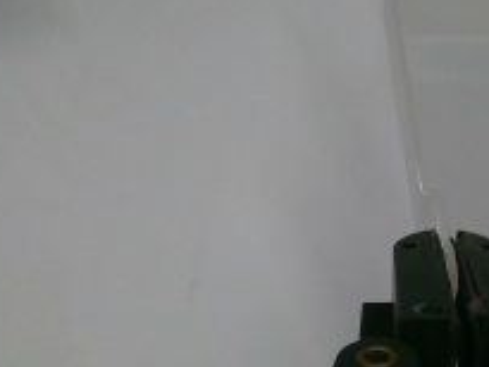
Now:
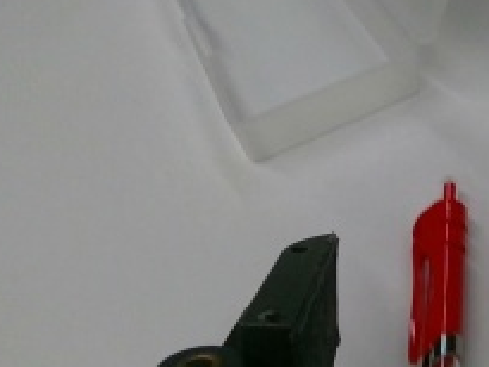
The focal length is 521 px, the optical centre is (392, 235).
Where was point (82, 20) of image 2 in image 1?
out of view
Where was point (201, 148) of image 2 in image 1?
out of view
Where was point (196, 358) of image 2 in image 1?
on the gripper
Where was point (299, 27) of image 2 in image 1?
out of view
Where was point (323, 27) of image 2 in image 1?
out of view
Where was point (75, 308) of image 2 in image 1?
out of view
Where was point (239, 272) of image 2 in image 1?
out of view
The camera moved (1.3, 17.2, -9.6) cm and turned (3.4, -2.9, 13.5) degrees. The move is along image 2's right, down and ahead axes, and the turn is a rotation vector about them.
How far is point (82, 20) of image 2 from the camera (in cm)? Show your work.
In image 1: out of view, so can't triangulate
Estimated depth ≈ 25.6 cm
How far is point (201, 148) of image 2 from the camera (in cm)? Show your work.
In image 1: out of view, so can't triangulate
Estimated depth ≈ 19.9 cm
